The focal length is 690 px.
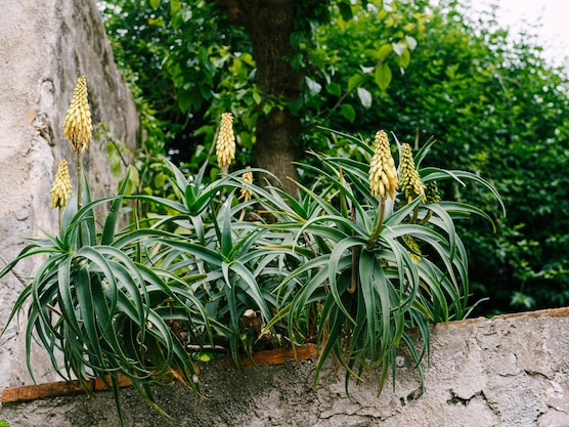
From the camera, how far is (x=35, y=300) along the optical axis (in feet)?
5.66

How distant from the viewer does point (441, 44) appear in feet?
20.3

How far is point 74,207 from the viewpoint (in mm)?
1946

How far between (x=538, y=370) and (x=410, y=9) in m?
4.60

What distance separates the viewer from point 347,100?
5.61m

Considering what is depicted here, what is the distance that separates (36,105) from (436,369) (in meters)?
1.80

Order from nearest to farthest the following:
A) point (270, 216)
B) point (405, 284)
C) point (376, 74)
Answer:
point (405, 284) < point (270, 216) < point (376, 74)

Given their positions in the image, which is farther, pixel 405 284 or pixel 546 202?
pixel 546 202

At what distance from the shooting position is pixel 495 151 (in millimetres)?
5703

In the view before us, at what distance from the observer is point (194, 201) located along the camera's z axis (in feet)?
6.91

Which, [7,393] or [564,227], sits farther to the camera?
[564,227]

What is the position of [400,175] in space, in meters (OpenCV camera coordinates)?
(0.32, -0.10, 1.88)

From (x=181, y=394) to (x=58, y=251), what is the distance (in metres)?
0.59

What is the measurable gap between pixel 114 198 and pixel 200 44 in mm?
2604

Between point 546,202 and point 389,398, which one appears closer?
point 389,398

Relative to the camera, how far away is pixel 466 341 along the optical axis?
79.3 inches

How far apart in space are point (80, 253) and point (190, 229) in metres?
0.50

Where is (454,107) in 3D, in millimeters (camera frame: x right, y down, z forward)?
(1396, -872, 5619)

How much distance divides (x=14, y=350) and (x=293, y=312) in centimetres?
109

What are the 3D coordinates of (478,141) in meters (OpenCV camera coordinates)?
(1.60, -0.59, 5.66)

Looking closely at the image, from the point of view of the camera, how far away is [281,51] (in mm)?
3815

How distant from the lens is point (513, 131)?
581 centimetres

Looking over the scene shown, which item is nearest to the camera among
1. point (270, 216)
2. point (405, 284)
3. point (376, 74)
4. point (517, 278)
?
point (405, 284)
